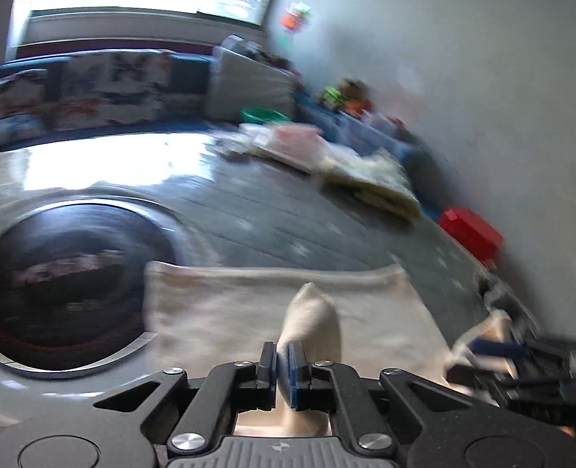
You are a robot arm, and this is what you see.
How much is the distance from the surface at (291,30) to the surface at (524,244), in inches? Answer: 80.9in.
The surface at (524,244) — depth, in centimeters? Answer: 129.8cm.
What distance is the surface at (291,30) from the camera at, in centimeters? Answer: 202.6cm.
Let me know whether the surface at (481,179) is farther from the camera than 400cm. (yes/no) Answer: No.
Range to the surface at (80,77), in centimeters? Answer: 127.3cm.
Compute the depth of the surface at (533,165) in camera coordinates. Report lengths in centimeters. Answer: 122.1cm.
